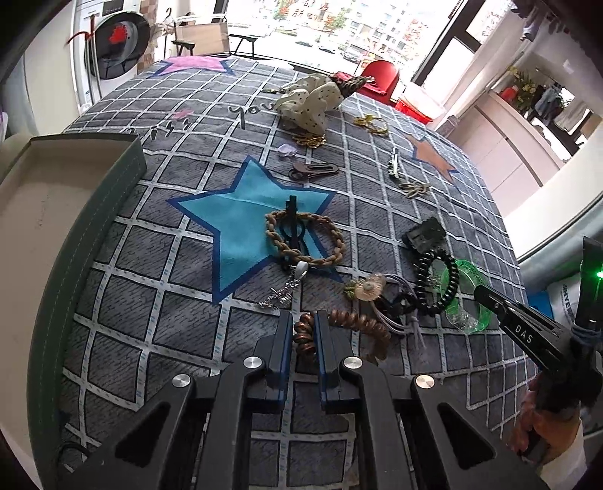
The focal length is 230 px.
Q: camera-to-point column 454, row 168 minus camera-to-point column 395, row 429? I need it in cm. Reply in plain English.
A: The depth gap between point column 395, row 429 and the farther point column 454, row 168 is 31 centimeters.
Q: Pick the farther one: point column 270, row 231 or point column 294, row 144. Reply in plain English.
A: Looking at point column 270, row 231 and point column 294, row 144, the one further back is point column 294, row 144.
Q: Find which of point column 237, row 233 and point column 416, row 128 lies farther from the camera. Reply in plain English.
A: Checking point column 237, row 233 against point column 416, row 128, the farther from the camera turns out to be point column 416, row 128.
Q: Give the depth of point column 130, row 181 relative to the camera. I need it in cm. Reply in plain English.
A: Seen from the camera, point column 130, row 181 lies at a depth of 14 centimeters.
